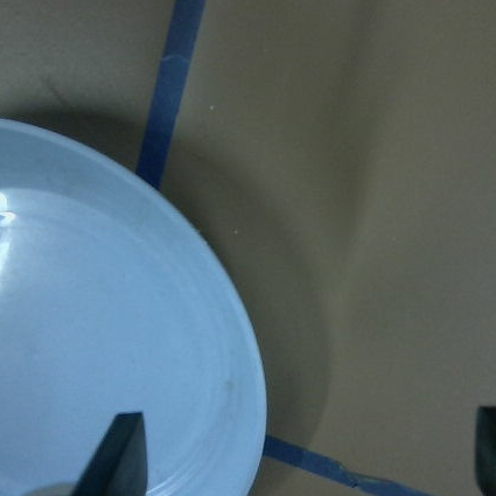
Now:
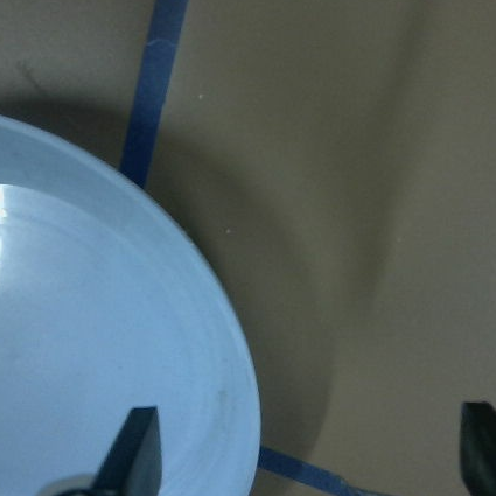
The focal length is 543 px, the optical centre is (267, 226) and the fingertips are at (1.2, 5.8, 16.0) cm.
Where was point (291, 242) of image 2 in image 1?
[294, 240]
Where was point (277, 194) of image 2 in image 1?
[281, 197]
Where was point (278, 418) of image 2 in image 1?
[281, 407]
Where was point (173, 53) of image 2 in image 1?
[186, 67]
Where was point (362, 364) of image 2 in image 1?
[359, 354]
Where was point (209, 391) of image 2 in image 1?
[217, 382]
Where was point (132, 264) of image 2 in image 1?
[147, 262]
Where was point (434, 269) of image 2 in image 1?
[424, 264]
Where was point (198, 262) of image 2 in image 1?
[210, 259]
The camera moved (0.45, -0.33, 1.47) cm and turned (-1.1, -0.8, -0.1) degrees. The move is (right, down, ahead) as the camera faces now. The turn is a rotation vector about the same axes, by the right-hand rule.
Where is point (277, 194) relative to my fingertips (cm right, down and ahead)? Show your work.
Same point in image 1: (281, 197)
Lens distortion: small
Without the rotation = (281, 197) rotated by (1.1, 0.8, 0.1) degrees = (289, 187)
Parallax in x = 289 − 277 = 12 px
Pixels from centre = 289 − 267 = 22 px
Depth = (focal length × move right − pixels from centre × move ahead) ÷ parallax = (543 × 0.45 − 22 × 1.47) ÷ 12 = (244.35 − 32.34) ÷ 12 = 212.01 ÷ 12 = 17.7 cm
Right of the camera = (x − centre x) × depth ÷ focal length = (277 − 267) × 17.7 ÷ 543 = 0.3 cm
Down from the camera = (y − centre y) × depth ÷ focal length = (194 − 226) × 17.7 ÷ 543 = -1.0 cm
From the fingertips = (right, down, depth) − fingertips = (0.3, -1.0, 17.7) − (1.2, 5.8, 16.0) = (-0.9, -6.8, 1.7) cm
Between the fingers? no
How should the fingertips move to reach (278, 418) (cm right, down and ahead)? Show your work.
Same point in image 1: (281, 407)
Lens distortion: small
Without the rotation = (281, 407) rotated by (1.1, 0.8, 0.1) degrees = (288, 396)
Parallax in y = 396 − 418 = -22 px
Pixels from centre = 396 − 226 = 170 px
Depth = (focal length × move down − pixels from centre × move ahead) ÷ parallax = (543 × (-0.33) − 170 × 1.47) ÷ (-22) = (-179.19 − 249.9) ÷ (-22) = -429.09 ÷ (-22) = 19.5 cm
Right of the camera = (x − centre x) × depth ÷ focal length = (278 − 267) × 19.5 ÷ 543 = 0.4 cm
Down from the camera = (y − centre y) × depth ÷ focal length = (418 − 226) × 19.5 ÷ 543 = 6.9 cm
From the fingertips = (right, down, depth) − fingertips = (0.4, 6.9, 19.5) − (1.2, 5.8, 16.0) = (-0.8, 1.1, 3.5) cm
Between the fingers? no
